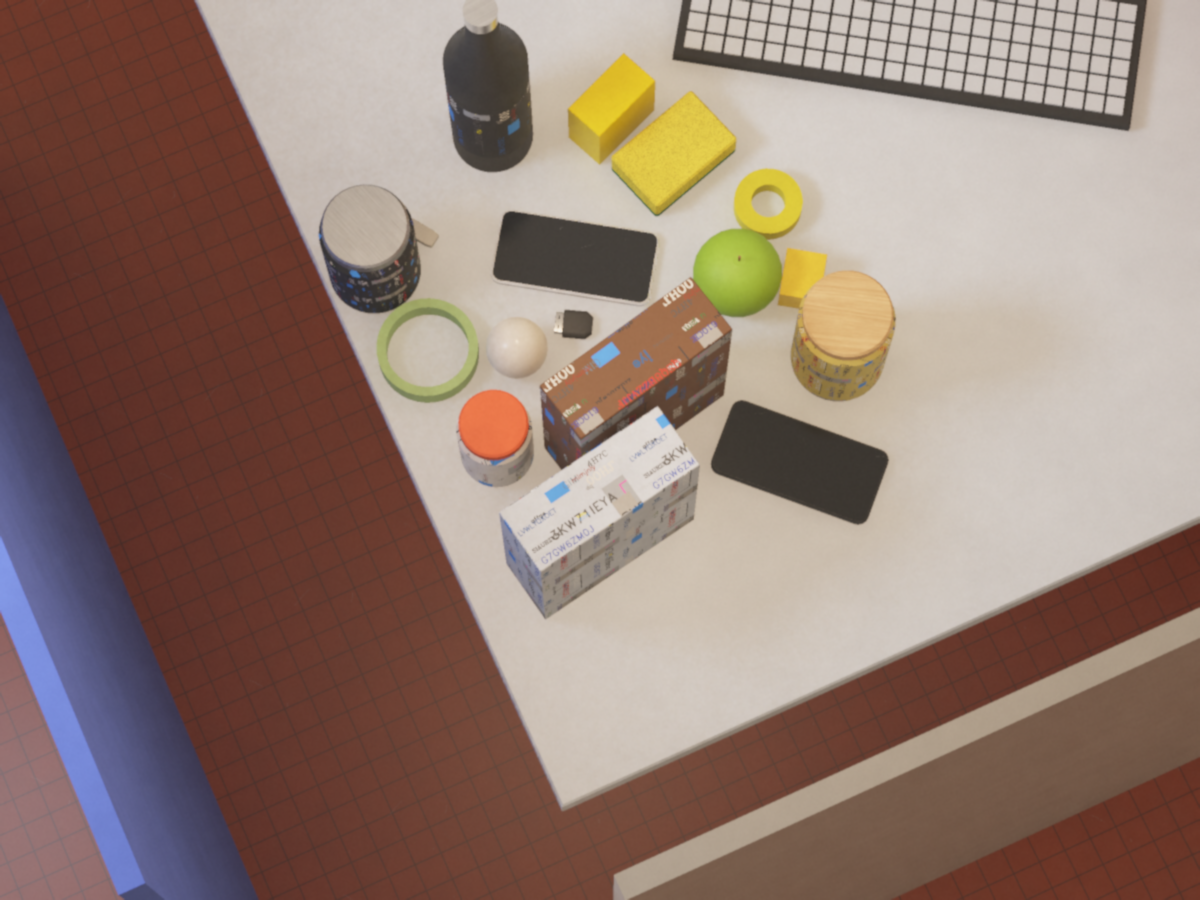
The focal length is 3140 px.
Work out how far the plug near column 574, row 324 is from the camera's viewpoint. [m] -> Approx. 2.89 metres
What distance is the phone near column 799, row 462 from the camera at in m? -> Approx. 2.86 metres
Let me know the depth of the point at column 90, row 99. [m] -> Approx. 3.66 metres
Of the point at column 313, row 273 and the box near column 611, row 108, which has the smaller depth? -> The box near column 611, row 108
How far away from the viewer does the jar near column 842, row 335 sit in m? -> Approx. 2.75 metres
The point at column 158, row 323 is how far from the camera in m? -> Approx. 3.59 metres
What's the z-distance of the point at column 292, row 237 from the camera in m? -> Approx. 3.61 metres
